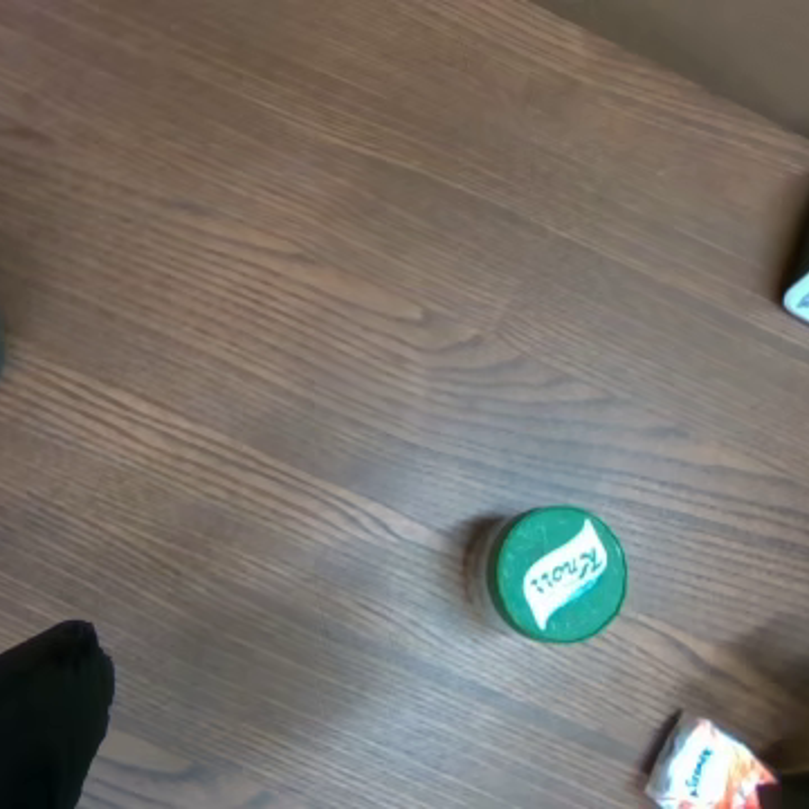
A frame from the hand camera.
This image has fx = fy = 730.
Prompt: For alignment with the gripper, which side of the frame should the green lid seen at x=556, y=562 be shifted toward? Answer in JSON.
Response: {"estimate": "left"}

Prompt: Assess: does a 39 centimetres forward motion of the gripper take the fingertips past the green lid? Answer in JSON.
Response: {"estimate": true}

